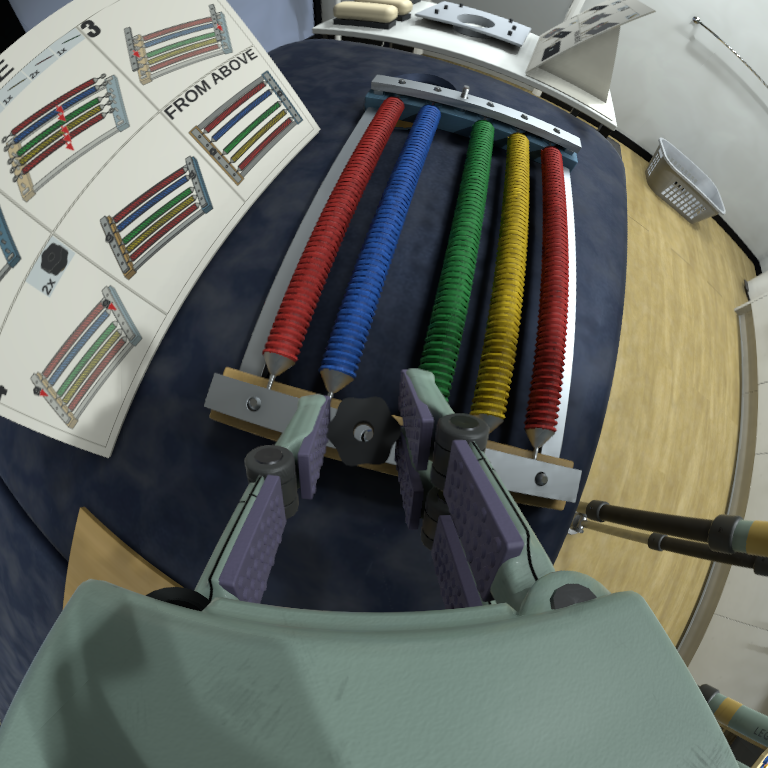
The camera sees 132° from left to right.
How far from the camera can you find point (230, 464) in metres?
0.24

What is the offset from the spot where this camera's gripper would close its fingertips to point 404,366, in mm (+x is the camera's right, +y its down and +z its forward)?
(24, -34, 138)

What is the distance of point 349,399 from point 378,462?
28 mm

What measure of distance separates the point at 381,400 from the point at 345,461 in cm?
2.9

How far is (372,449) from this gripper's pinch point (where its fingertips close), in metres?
0.009

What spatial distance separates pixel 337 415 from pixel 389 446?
2.5cm

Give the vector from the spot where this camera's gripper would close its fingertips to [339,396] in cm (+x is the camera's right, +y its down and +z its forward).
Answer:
(-2.7, -1.0, 13.0)

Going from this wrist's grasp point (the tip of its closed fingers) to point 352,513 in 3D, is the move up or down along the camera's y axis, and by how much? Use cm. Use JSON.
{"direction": "down", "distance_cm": 7.9}

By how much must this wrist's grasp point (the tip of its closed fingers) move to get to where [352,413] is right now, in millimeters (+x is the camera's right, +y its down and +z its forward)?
(-5, -8, 8)

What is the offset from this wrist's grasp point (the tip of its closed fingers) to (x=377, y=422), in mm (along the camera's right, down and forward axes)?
(5, -4, 8)

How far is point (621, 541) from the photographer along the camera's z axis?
0.94 meters

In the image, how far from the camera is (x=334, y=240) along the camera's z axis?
0.24 metres

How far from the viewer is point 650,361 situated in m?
1.09

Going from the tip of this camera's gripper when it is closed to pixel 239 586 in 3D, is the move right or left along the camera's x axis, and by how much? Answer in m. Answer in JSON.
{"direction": "left", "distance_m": 0.020}

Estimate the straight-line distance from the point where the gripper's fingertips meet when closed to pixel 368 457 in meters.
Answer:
0.01

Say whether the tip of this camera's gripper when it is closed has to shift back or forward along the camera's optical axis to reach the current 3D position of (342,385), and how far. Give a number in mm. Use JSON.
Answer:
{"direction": "forward", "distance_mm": 96}

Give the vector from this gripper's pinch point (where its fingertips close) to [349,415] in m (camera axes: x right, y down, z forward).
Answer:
(-0.006, -0.007, 0.008)

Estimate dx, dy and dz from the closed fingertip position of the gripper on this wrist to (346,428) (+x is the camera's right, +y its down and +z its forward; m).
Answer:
(-0.007, -0.002, 0.006)

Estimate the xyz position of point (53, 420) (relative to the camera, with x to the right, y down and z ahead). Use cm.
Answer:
(-27.0, 3.0, 17.7)

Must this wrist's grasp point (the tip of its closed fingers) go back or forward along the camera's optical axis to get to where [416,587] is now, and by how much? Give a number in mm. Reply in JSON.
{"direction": "forward", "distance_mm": 103}
